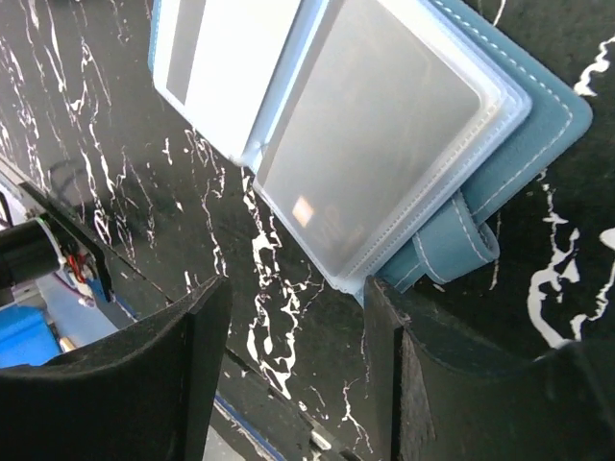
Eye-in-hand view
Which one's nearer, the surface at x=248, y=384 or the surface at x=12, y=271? surface at x=248, y=384
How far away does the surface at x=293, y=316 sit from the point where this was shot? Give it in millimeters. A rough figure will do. 218
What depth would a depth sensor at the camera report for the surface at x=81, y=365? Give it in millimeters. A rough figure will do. 69
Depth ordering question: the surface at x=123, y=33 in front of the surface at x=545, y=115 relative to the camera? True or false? False
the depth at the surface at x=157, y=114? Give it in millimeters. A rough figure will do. 233
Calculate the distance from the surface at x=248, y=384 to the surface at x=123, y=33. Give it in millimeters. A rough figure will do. 236
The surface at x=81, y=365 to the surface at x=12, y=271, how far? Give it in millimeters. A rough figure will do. 438
